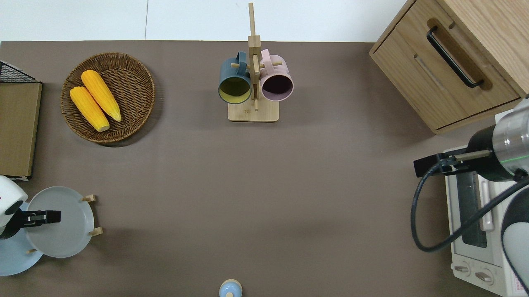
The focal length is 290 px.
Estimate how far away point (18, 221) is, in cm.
57.4
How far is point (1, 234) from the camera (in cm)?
54.4
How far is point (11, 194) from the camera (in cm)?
52.5
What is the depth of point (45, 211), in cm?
61.4
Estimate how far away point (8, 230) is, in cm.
55.5
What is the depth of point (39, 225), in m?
0.64
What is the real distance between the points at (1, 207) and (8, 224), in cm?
5.8
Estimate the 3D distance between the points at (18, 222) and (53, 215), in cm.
6.7
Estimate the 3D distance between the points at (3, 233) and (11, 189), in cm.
9.4
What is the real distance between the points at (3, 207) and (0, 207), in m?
0.005
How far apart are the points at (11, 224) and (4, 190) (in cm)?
7.9
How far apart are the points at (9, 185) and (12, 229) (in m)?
0.10
